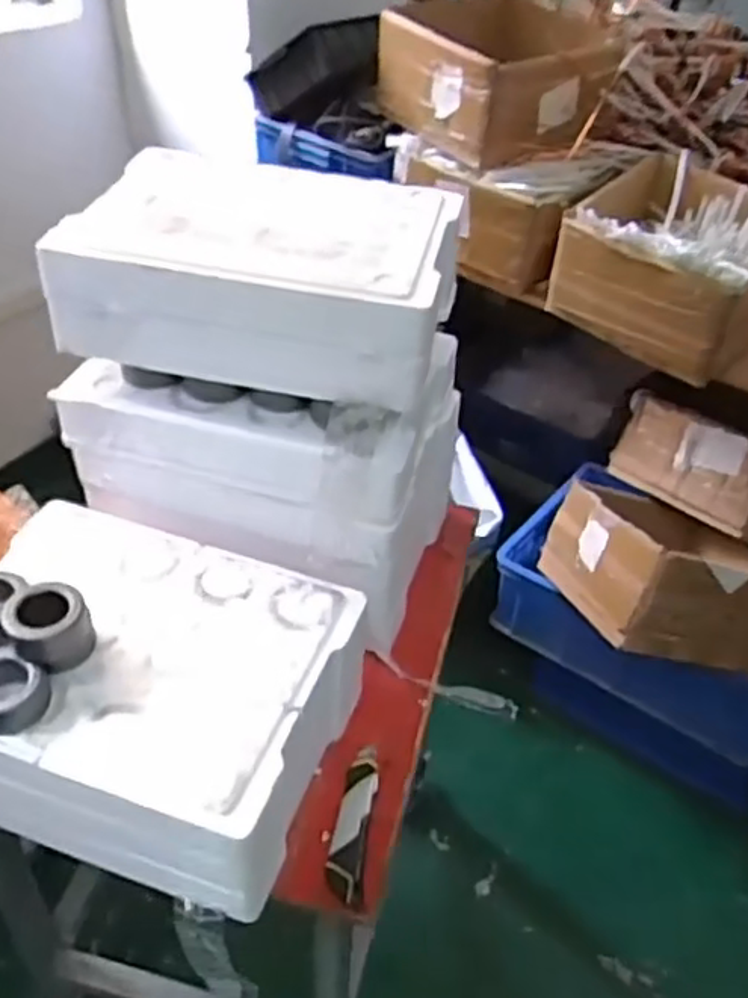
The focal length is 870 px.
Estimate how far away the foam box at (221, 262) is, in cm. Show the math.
Opposite edges: (37, 243), (452, 305)
True size ~ 46.5 cm
Apparent size = sqrt((452 - 37)**2 + (305 - 243)**2) = 420 px
Distance from the camera = focal length * true size / apparent size = 870 * 46.5 / 420 = 96.3 cm
